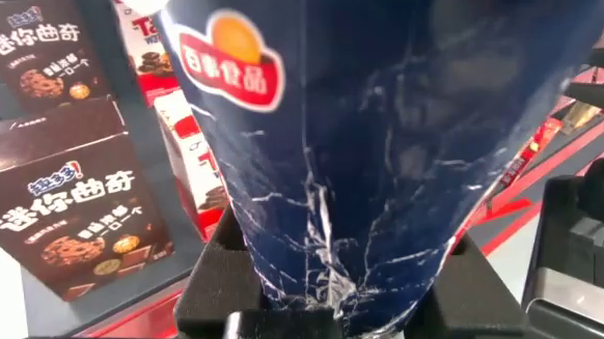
The distance from the camera to the spot at pixel (152, 329) is 29.3cm.
The spot at pixel (166, 308) appears at a camera distance of 29.2cm.
The distance of the spot at pixel (145, 301) from the spot at pixel (55, 220) is about 10.3cm.
